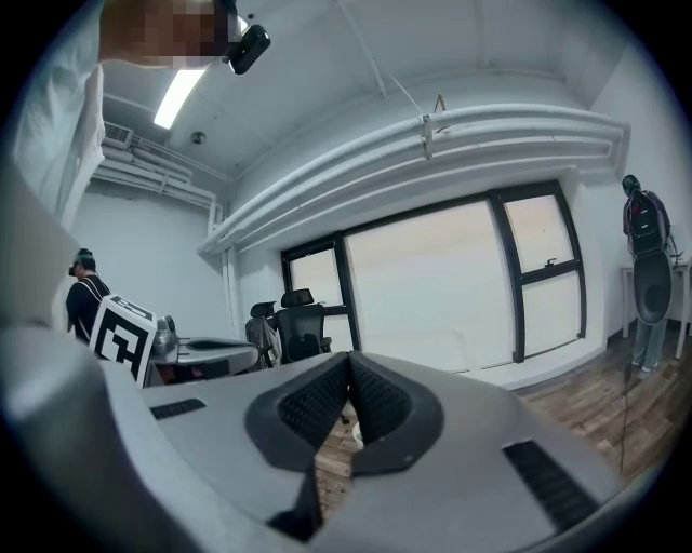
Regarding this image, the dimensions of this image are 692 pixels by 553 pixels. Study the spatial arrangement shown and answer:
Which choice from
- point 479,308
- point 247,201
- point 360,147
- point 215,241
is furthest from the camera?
point 247,201

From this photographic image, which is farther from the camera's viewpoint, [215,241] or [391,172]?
[215,241]

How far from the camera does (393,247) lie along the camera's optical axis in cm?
167.7

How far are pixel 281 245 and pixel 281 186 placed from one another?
3.281 feet

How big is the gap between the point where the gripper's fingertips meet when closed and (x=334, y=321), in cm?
191.2

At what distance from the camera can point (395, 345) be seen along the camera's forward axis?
1.635m

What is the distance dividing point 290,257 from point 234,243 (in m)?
0.926

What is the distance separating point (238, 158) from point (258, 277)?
1.865 m

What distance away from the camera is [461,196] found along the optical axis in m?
1.335

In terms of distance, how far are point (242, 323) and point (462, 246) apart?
2957 mm

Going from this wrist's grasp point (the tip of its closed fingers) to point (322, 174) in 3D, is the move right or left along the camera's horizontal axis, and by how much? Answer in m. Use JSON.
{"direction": "left", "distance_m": 0.220}

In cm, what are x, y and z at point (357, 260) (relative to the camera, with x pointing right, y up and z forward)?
(8.9, 12.9, 183.9)

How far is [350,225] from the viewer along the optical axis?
1.757 meters

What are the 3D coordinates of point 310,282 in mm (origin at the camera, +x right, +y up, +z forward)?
(-503, -134, 2076)

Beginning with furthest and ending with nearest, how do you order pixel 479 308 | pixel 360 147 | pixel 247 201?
pixel 247 201 > pixel 479 308 > pixel 360 147

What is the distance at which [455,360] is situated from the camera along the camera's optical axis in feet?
4.483

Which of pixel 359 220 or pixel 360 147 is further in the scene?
pixel 359 220

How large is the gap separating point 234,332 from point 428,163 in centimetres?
309.8

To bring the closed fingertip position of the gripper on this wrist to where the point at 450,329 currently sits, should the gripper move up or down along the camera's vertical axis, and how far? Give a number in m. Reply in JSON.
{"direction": "down", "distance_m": 0.522}

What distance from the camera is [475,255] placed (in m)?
1.340

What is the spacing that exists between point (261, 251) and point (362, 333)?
1703 millimetres

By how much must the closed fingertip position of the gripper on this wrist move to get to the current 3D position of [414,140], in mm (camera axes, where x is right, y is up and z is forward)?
(472, 993, 825)

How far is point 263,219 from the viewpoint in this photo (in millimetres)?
1611

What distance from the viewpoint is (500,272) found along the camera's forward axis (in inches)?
48.50

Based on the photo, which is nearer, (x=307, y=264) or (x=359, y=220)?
(x=359, y=220)

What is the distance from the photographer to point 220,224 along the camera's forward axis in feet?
6.868

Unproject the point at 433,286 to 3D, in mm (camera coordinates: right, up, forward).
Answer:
(824, -145, 1501)
